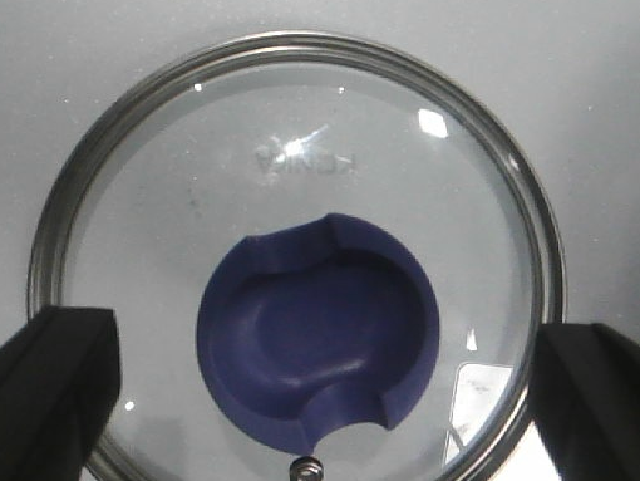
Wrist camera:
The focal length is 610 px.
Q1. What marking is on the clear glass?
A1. There is faint lettering on the glass that looks reversed.

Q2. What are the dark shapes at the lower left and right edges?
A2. The gripper's fingers

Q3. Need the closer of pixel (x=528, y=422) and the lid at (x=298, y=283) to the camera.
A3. The lid at (x=298, y=283)

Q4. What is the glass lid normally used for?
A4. It is normally used to cover a pot or pan while cooking.

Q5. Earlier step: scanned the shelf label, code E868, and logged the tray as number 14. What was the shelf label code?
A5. The shelf label code was E868.

